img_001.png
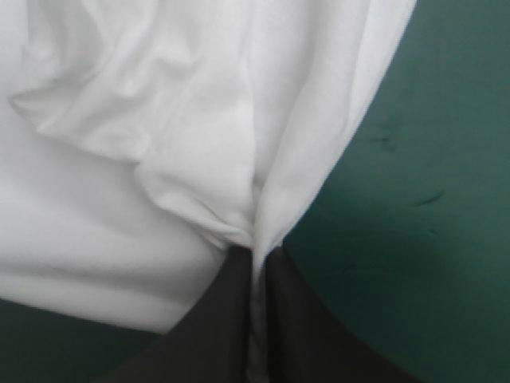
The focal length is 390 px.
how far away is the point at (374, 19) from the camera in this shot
9.8 cm
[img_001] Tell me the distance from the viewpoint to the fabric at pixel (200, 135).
10.5 cm
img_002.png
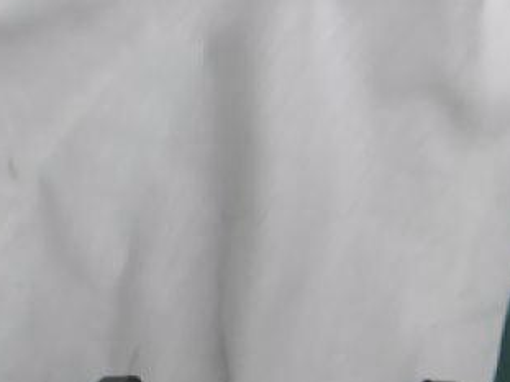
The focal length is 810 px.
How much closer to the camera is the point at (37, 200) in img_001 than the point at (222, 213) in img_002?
10.9 cm
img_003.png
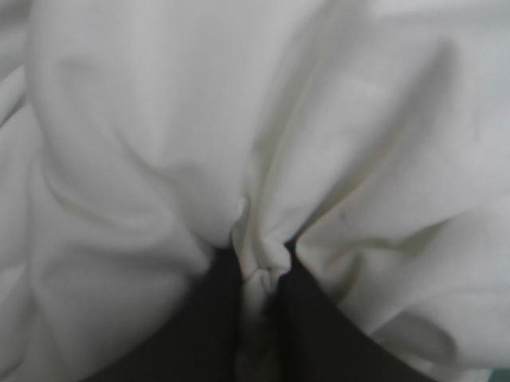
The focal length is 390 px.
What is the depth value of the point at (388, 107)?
10.5 cm
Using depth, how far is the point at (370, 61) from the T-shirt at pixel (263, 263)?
6.0 cm
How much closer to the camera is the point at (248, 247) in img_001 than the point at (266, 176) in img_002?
10.7 cm
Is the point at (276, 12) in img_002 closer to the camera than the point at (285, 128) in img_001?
No
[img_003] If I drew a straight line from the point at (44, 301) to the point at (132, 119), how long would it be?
5.6 cm
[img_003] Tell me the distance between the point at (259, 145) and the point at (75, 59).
5.5 cm
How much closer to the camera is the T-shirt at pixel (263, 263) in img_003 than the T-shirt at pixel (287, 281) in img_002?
10.9 cm
